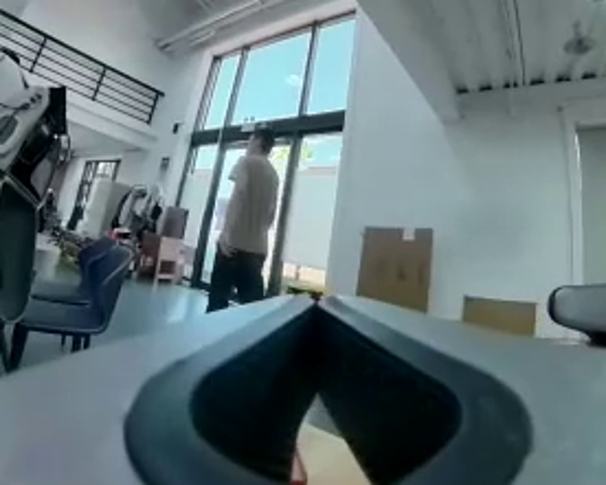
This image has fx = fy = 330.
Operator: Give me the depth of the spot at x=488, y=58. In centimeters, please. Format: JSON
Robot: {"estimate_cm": 213.0}
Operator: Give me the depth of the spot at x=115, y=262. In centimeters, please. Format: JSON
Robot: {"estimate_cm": 166.9}
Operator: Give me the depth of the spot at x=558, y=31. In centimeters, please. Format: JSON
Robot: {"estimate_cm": 162.0}
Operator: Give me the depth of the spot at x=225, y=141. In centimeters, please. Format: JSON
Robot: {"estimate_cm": 522.7}
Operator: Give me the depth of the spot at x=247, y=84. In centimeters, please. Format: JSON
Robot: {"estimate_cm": 525.8}
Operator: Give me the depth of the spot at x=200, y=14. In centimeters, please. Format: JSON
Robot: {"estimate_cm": 544.2}
